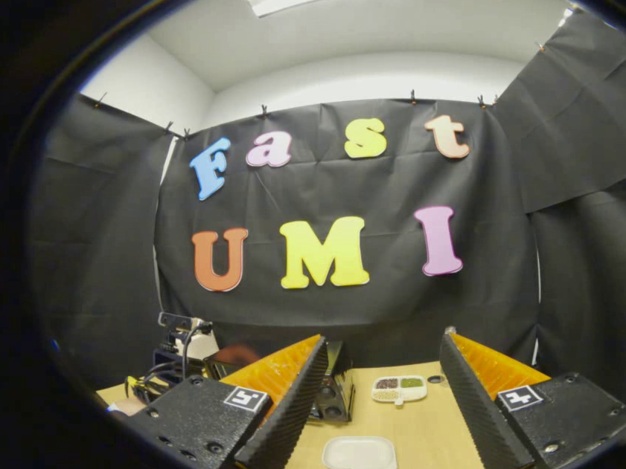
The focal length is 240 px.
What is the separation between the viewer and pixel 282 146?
1140mm

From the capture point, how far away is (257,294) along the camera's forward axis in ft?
3.127

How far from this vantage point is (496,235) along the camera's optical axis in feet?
2.510

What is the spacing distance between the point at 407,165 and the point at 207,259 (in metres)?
1.028

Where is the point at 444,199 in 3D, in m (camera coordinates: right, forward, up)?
(0.539, 0.874, 0.174)

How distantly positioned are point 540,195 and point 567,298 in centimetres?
49.3

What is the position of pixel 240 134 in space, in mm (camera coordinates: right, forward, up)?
(-445, 1202, 624)

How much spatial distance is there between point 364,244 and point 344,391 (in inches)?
24.92

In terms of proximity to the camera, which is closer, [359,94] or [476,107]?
[476,107]

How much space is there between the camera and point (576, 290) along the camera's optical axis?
0.393 metres

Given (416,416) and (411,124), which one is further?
(411,124)

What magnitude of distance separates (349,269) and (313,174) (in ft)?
1.674

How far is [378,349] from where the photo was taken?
0.783 m

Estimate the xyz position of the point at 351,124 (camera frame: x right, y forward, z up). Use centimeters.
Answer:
(16.0, 109.1, 63.9)

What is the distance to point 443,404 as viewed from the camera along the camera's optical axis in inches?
15.47

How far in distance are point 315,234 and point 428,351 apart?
70.2 cm

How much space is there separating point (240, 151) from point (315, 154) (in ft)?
1.370

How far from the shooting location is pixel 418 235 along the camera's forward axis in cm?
86.8

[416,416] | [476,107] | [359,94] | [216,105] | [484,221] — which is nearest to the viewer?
[416,416]

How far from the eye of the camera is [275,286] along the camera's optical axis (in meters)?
0.954

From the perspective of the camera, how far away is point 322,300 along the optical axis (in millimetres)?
902

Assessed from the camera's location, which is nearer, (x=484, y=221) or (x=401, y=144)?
(x=484, y=221)

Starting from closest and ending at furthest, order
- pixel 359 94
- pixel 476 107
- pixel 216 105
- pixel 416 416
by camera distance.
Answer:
pixel 416 416 → pixel 476 107 → pixel 359 94 → pixel 216 105
